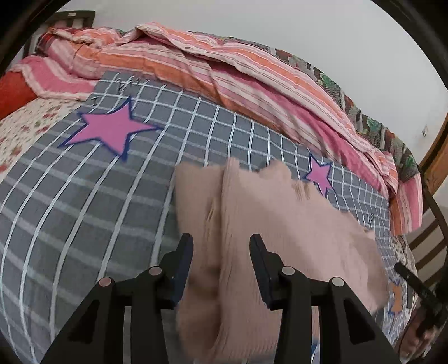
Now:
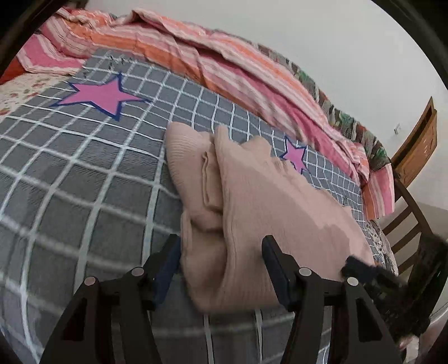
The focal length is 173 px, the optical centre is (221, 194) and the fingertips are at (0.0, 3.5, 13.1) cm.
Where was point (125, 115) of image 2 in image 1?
[133, 152]
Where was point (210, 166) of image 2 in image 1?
[214, 215]
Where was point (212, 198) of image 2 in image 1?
[212, 256]
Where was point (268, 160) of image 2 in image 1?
[287, 186]
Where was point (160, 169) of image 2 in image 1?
[164, 219]
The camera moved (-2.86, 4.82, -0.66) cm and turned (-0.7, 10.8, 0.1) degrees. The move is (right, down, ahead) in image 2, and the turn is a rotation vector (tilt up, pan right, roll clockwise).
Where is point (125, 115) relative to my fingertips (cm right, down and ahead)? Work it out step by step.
Same point in image 1: (133, 152)
Lens distortion: too large to triangulate
Depth ≈ 19.4 cm
Right of the camera ≈ -13.4 cm
Down from the camera ≈ -10.9 cm
Offset = (right, down, depth) − fingertips = (-13.4, -10.9, 19.4) − (0.0, 3.5, 13.1) = (-13.4, -14.4, 6.3) cm
Between the fingers? no
